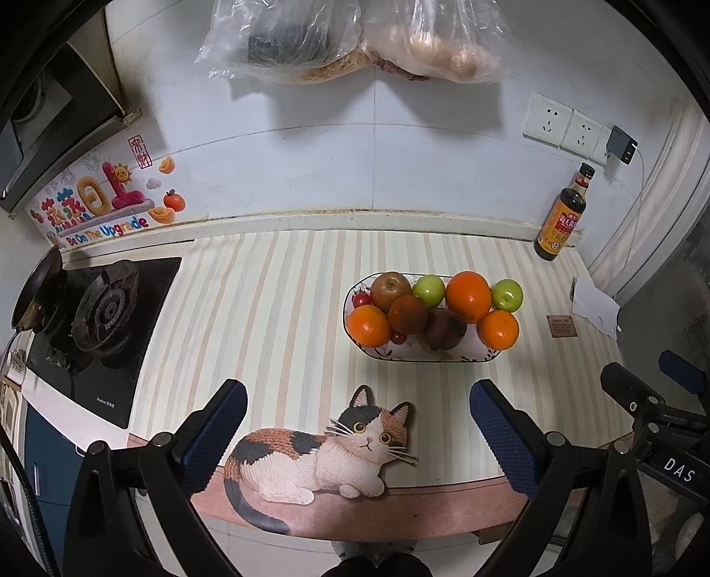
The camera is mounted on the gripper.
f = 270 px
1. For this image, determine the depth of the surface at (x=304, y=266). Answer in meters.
0.514
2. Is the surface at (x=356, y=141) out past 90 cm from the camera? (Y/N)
N
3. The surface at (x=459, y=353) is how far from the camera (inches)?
15.5
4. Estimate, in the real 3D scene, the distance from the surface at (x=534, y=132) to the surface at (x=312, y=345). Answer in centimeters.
54.1
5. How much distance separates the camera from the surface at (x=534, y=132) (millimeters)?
336
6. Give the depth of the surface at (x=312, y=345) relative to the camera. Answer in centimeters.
42.5
